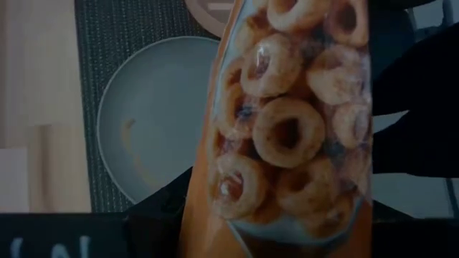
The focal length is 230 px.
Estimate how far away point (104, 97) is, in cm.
29.4
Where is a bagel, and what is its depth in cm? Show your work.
Position in the image: (289, 127)
Edges: (257, 117), (319, 148)
Span in pixels = sqrt((319 - 257)^2 + (148 - 117)^2) = 69 px
True span ≈ 1.6 cm
Distance from the camera = focal length * true span / span in pixels = 230 * 1.6 / 69 = 5.3 cm
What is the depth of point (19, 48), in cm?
28.6
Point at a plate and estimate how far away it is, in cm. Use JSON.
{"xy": [150, 117], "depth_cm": 32.6}
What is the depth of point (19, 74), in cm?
28.2
